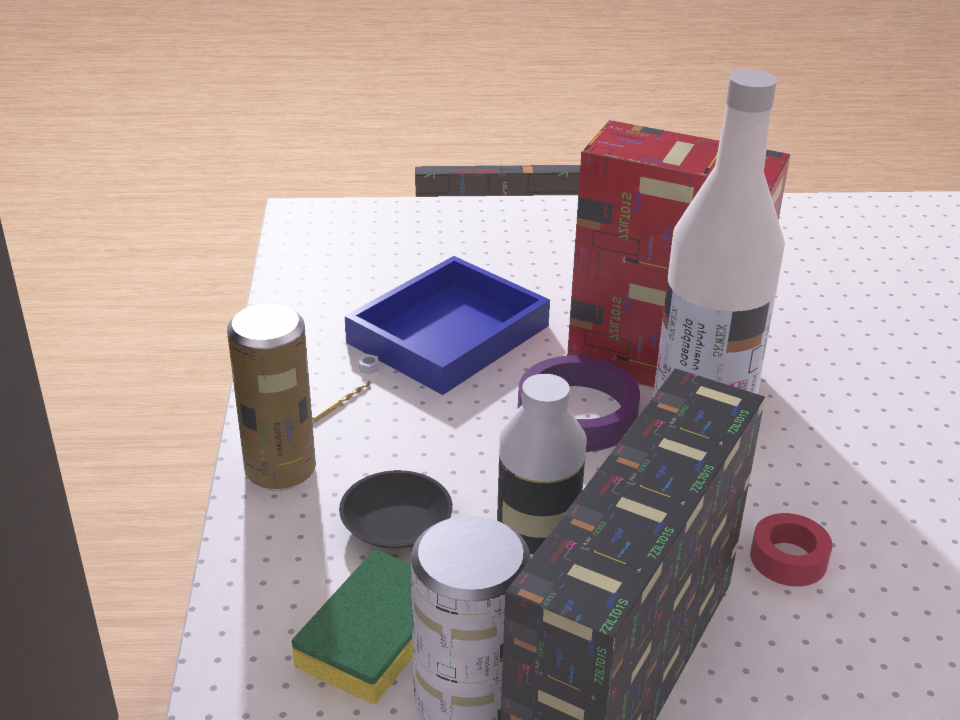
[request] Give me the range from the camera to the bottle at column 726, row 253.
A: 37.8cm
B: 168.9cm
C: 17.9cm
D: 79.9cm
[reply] D
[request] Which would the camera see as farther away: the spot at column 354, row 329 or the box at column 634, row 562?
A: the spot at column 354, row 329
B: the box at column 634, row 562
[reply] A
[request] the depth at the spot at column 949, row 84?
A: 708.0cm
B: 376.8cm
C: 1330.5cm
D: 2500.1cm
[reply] B
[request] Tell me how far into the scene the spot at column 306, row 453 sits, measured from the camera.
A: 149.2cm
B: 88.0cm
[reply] B
